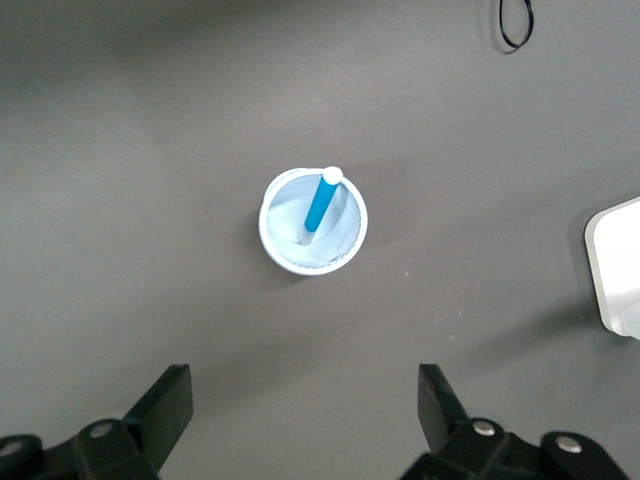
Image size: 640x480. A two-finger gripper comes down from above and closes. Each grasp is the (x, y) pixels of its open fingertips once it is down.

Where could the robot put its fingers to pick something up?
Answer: [[266, 156], [295, 209]]

